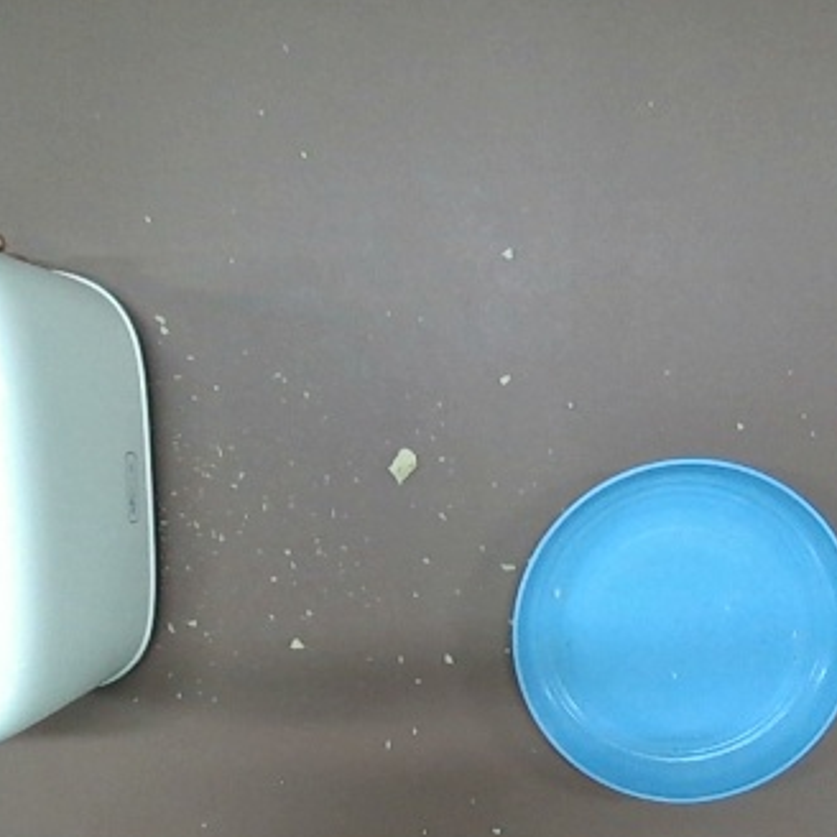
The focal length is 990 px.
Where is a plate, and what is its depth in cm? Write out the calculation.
Pixel: (687, 613)
Endpoints: (686, 460), (686, 802)
Size in pixels = 802 - 460 = 342 px
Real size ≈ 19.9 cm
Depth = focal length × real size / size in pixels = 990 × 19.9 / 342 = 57.6 cm
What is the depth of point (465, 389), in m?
0.563
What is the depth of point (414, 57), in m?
0.538
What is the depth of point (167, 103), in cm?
53.8
